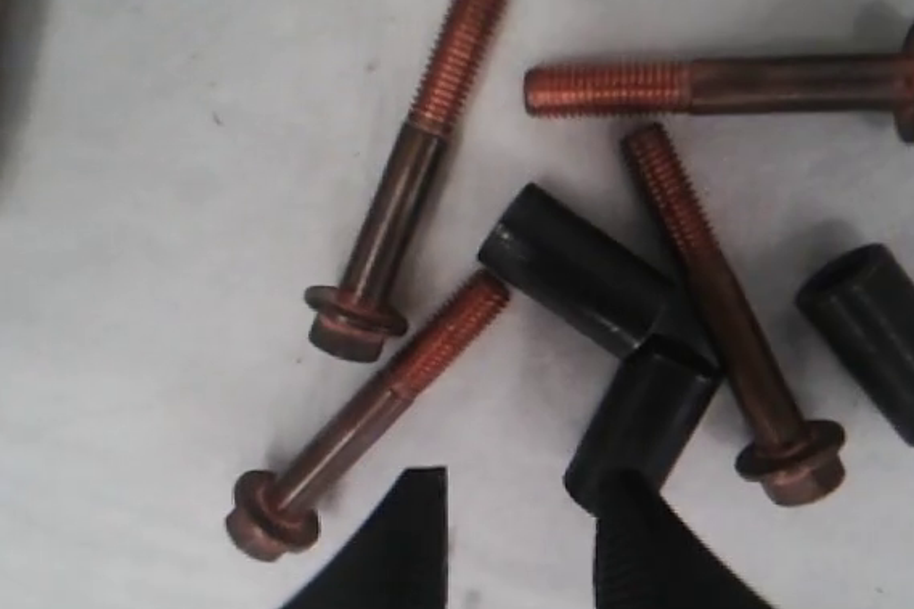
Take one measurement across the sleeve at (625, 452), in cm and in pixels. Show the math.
True span: about 3.4 cm
Opposite edges: (591, 513), (686, 346)
Span in pixels = sqrt((686 - 591)^2 + (513 - 346)^2) = 192 px
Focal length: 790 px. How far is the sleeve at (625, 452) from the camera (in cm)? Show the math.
Distance from the camera = focal length * true span / span in pixels = 790 * 3.4 / 192 = 14.0 cm
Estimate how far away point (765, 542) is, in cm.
14.5
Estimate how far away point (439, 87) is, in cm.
13.7
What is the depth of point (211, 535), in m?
0.167
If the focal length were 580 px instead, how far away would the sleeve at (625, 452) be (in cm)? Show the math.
Distance from the camera = focal length * true span / span in pixels = 580 * 3.4 / 192 = 10.3 cm
